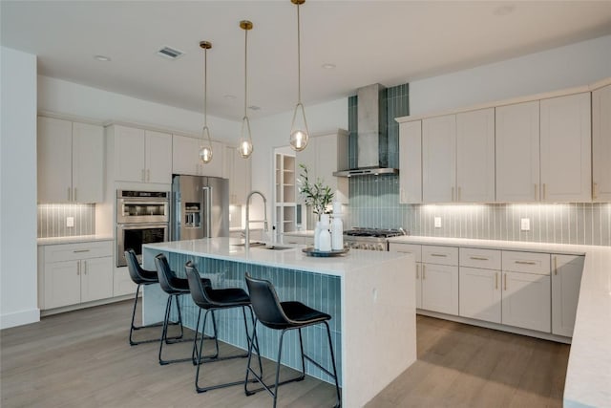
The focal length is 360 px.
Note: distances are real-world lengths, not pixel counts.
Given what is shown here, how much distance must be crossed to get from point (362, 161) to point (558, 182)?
2.27 m

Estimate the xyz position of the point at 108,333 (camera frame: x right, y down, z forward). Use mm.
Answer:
(-1973, 1299, 3646)

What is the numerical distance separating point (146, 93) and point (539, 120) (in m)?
4.97

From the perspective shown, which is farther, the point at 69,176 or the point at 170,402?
the point at 69,176

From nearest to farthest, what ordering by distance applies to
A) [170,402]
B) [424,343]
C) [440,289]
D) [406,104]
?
[170,402] → [424,343] → [440,289] → [406,104]

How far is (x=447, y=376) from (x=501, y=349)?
85cm

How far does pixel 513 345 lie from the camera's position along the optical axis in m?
3.30

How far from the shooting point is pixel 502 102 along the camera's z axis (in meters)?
3.79

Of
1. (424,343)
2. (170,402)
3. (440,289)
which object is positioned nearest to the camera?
(170,402)

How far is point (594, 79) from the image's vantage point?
3602 millimetres

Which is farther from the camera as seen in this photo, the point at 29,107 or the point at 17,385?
the point at 29,107

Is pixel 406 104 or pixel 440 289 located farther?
pixel 406 104

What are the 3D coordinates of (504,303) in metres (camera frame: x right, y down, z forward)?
(1.95, 0.97, 3.57)

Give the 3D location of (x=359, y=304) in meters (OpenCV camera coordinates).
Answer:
(0.33, 0.62, 2.25)

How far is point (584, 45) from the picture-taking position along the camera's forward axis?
3.64m

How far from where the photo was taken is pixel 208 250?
310 cm

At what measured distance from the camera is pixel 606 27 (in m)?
3.34

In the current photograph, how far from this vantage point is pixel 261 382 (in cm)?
241

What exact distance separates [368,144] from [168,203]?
3.04 meters

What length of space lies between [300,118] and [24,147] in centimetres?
375

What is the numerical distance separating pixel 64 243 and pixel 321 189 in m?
3.31

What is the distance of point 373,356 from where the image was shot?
2402mm

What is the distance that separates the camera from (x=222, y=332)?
11.3 feet
